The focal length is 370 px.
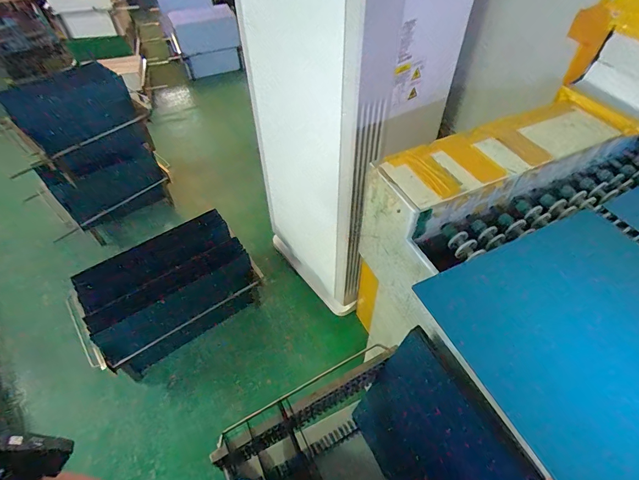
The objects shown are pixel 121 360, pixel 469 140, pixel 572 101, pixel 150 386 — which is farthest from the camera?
pixel 150 386

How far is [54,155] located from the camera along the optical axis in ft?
4.728

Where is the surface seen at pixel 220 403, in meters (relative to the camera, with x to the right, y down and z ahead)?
(-0.382, 0.634, 1.417)

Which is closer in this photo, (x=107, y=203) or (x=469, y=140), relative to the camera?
(x=469, y=140)

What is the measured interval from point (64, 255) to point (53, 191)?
0.308m

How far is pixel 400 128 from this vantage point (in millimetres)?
1031

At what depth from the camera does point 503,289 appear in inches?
24.03

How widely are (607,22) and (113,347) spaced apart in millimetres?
1665

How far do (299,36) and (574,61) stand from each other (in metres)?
0.721

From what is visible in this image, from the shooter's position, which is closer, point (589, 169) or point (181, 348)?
point (589, 169)

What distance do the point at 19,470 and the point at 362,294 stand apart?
130.4cm

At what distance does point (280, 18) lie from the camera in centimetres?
102.1

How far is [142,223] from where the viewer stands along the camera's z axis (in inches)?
71.92

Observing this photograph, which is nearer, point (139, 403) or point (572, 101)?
point (572, 101)

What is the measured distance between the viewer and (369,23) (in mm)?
754

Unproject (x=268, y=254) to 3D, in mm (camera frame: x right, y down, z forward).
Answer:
(-265, 73, 1905)

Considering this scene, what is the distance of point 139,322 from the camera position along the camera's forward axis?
136.2 centimetres

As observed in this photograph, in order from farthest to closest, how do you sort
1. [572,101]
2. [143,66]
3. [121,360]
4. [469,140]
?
[143,66] > [121,360] > [572,101] > [469,140]

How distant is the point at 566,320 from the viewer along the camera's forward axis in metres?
0.604

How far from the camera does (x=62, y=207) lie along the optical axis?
1655mm

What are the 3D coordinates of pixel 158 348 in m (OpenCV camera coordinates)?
(-0.637, 0.428, 1.448)

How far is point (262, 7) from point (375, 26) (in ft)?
1.204

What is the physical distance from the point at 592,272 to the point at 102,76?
72.73 inches
